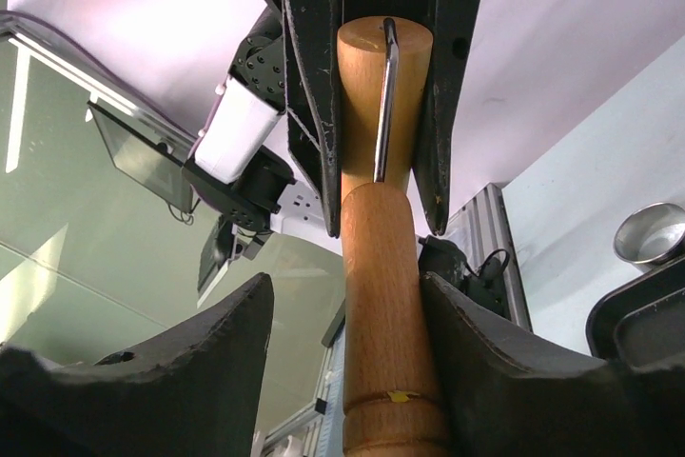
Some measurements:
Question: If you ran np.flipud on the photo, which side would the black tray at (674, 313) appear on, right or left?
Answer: right

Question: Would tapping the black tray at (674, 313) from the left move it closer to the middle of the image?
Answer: no

